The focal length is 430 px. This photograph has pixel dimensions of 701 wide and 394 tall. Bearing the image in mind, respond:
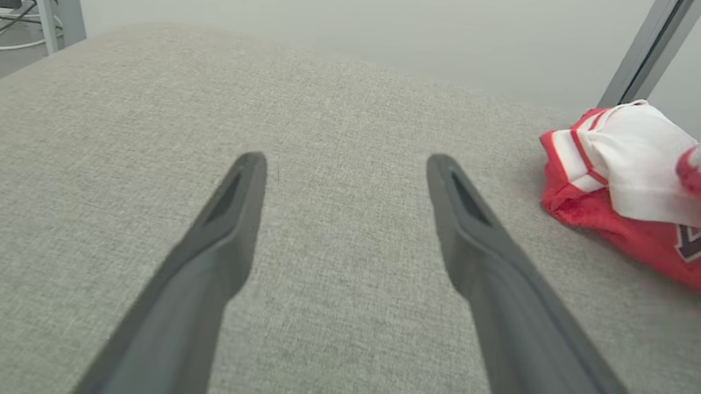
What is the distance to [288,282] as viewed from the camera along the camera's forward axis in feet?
0.649

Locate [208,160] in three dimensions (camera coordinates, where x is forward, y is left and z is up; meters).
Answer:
(0.251, 0.083, 0.022)

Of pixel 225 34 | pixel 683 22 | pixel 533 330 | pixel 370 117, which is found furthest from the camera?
pixel 683 22

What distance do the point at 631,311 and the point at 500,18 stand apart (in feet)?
1.748

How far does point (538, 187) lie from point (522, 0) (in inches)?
17.82

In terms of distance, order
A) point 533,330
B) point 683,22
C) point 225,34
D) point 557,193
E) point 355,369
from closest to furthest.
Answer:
point 533,330 → point 355,369 → point 557,193 → point 225,34 → point 683,22

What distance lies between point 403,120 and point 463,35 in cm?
41.1

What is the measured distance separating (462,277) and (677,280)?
20.3cm

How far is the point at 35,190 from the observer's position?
0.219 metres

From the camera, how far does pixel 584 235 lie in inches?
9.62

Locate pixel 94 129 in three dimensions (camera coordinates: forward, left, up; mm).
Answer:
(263, 159, 42)

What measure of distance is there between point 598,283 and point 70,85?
0.364 metres

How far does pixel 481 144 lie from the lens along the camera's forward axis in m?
0.306

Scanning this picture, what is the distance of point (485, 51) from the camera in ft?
2.157

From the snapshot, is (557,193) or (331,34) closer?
(557,193)

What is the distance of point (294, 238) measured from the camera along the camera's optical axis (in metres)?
0.216

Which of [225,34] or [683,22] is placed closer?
[225,34]

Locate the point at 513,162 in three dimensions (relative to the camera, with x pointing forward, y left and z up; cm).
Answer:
(29.3, -11.3, 2.4)

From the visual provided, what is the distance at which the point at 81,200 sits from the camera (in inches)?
8.54

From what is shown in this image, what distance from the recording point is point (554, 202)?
9.50 inches

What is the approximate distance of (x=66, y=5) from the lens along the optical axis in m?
0.811

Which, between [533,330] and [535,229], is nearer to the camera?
[533,330]

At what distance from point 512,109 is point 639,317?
212mm
